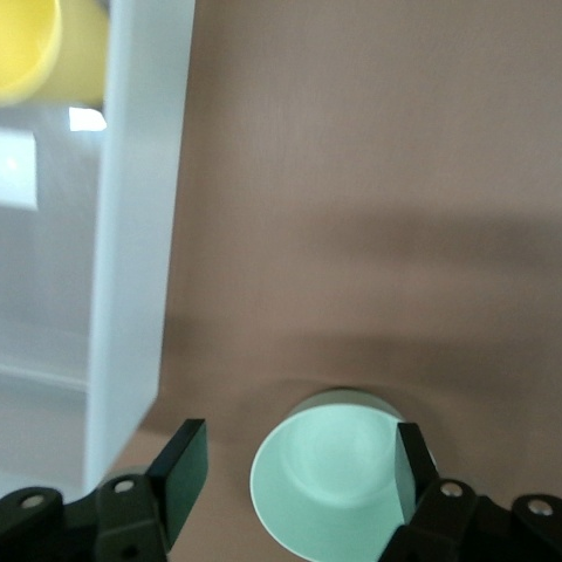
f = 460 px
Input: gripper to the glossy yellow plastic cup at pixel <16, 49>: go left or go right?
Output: Hmm, left.
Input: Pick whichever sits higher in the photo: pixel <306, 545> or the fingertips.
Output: In the photo, the fingertips appear higher than pixel <306, 545>.
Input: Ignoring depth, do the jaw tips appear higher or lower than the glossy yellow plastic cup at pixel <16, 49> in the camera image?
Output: The jaw tips are lower in the camera image.
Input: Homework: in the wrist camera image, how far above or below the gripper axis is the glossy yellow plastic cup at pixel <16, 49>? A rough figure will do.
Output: Estimate: 188 mm up.
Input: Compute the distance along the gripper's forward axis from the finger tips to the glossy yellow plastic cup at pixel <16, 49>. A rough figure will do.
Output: 109 mm more.
